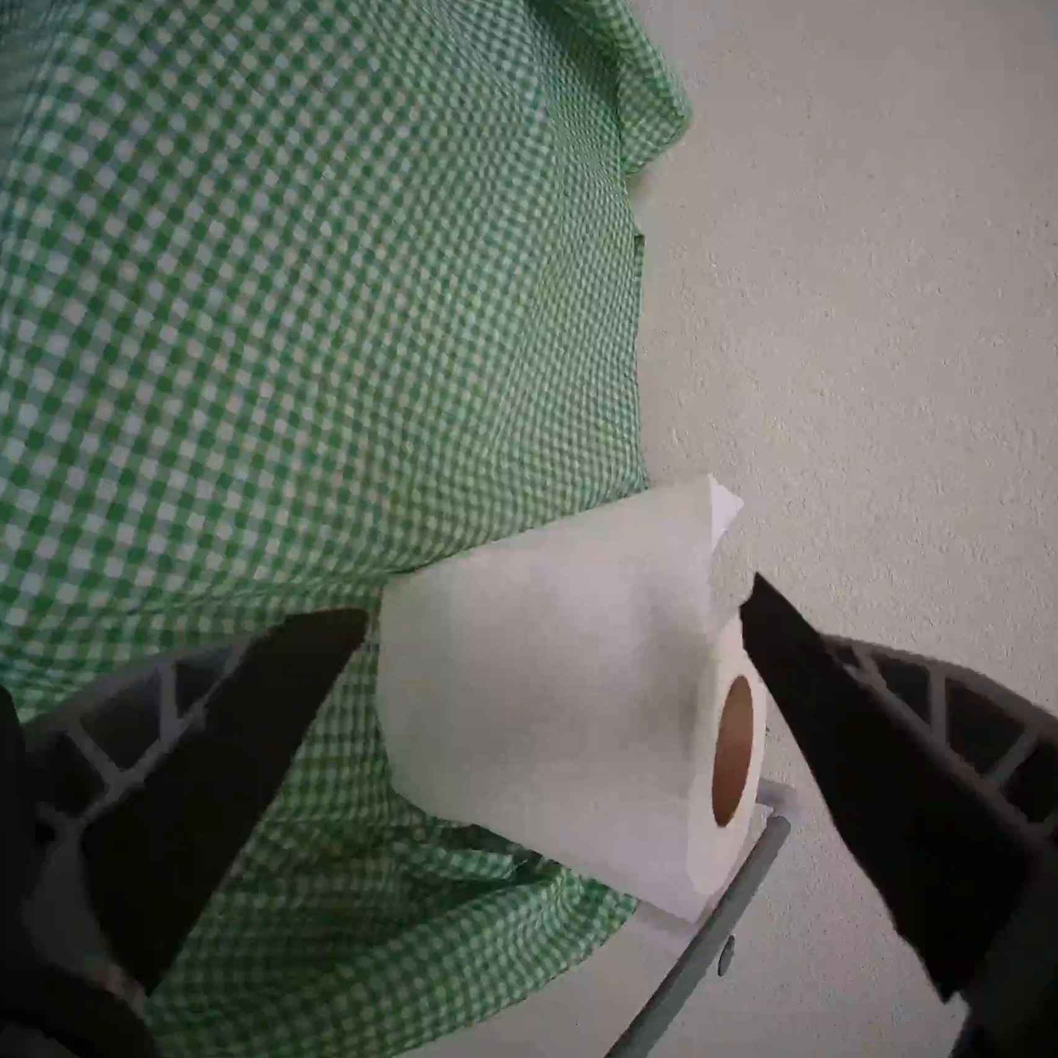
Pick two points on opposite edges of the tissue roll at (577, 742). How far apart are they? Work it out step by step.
True size ~ 11.0 cm
Opposite edges: (548, 523), (596, 879)
Size in pixels = sqrt((596 - 548)**2 + (879 - 523)**2) = 359 px
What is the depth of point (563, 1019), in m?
0.533
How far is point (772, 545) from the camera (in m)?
0.377
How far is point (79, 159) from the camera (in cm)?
9.8
